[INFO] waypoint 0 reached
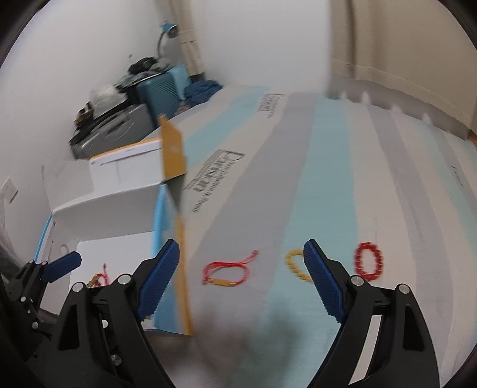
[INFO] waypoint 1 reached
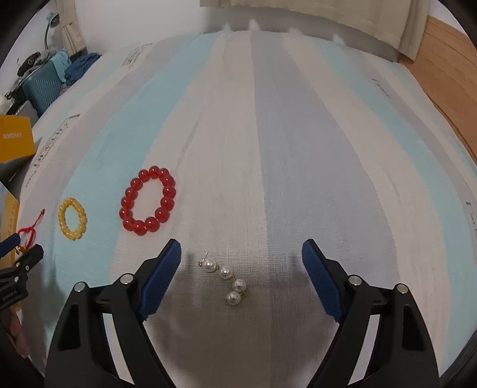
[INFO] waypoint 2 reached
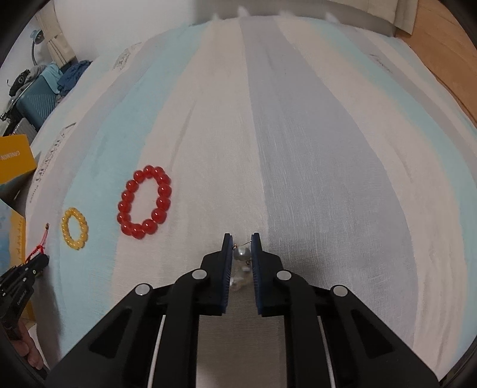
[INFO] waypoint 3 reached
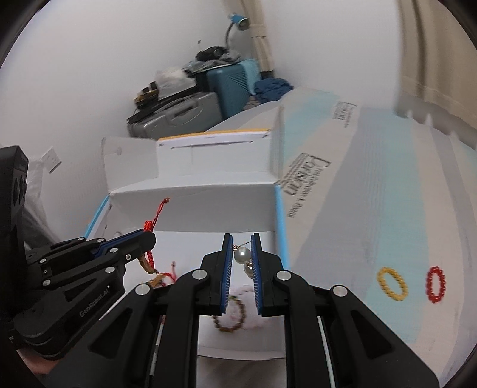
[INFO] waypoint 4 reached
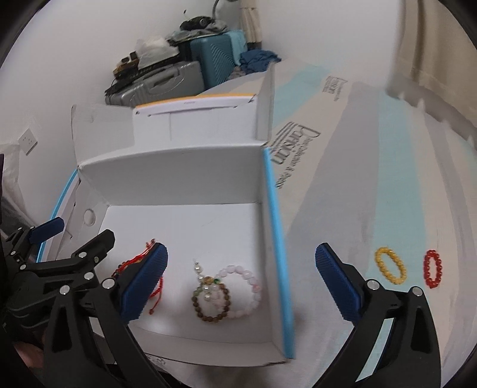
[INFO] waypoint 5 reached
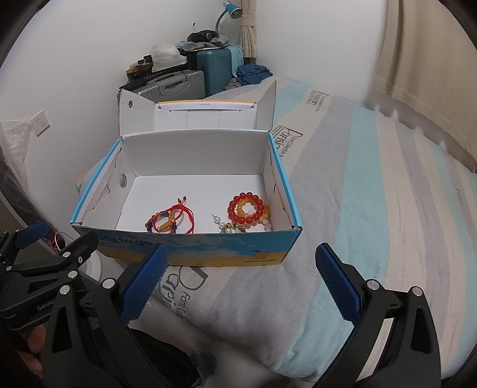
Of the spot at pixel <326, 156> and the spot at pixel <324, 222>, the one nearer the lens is the spot at pixel <324, 222>.
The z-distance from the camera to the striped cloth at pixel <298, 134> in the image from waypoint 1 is 25 cm.
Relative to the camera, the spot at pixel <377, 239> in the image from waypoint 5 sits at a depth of 33 cm.
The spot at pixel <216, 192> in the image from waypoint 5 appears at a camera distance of 41 cm.
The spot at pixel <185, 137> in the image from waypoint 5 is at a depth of 36 cm.
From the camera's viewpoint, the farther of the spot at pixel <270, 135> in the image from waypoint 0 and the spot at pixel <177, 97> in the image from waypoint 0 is the spot at pixel <177, 97> in the image from waypoint 0.
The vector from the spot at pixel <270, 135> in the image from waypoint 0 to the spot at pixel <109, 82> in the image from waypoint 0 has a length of 102 cm.
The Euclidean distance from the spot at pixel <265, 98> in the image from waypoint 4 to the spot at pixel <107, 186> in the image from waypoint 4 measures 33 cm.
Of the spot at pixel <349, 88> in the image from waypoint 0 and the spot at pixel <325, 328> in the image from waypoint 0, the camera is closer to the spot at pixel <325, 328> in the image from waypoint 0.
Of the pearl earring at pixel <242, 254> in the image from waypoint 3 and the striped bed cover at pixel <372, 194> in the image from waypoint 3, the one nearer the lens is the pearl earring.
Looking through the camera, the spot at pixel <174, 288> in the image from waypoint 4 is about 23 cm away.
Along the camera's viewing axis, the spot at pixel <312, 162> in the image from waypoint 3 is 52 cm out.
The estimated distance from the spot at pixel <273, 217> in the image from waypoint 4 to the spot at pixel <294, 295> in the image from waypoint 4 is 13 cm.
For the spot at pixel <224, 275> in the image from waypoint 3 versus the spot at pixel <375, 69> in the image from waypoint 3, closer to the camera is the spot at pixel <224, 275> in the image from waypoint 3.
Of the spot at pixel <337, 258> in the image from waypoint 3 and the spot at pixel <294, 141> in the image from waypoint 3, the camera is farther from the spot at pixel <294, 141> in the image from waypoint 3.
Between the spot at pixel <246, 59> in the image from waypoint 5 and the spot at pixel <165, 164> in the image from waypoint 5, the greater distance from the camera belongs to the spot at pixel <246, 59> in the image from waypoint 5.
